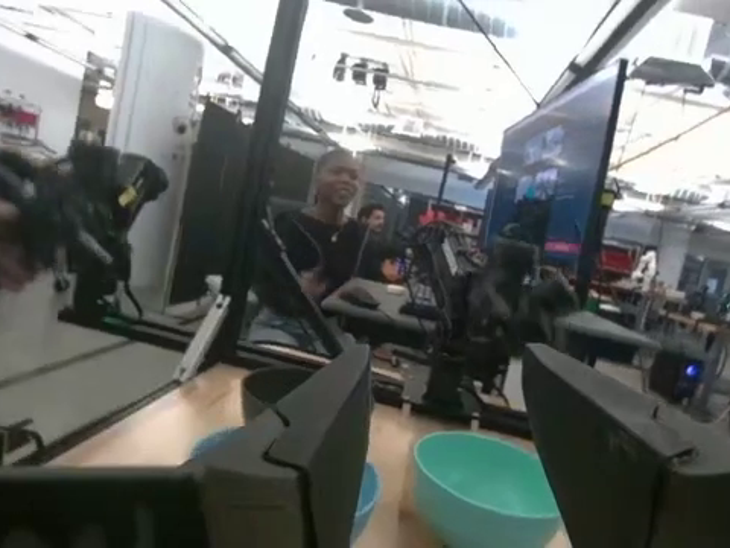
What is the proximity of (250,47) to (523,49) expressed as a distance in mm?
1855

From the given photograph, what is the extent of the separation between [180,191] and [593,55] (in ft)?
8.539

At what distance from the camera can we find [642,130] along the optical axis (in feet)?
12.520

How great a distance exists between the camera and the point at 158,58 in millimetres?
3000

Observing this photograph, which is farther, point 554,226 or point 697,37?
point 697,37

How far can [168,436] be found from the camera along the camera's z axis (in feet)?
1.780

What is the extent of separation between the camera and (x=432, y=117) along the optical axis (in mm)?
4097

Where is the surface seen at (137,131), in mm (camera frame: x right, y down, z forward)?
(-1318, -828, 2961)

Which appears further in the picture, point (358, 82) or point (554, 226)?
point (358, 82)

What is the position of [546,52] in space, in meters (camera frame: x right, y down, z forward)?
(1.153, -1.403, 3.042)

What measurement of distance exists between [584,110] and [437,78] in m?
3.300

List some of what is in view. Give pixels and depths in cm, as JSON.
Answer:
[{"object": "table", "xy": [391, 475], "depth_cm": 55.4}]

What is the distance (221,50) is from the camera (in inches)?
135.65

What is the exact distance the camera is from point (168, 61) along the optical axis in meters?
3.044

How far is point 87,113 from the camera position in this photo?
3.842 meters

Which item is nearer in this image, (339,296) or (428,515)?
(428,515)

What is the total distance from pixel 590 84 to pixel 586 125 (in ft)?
0.275

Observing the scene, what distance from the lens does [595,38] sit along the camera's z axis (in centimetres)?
249.9
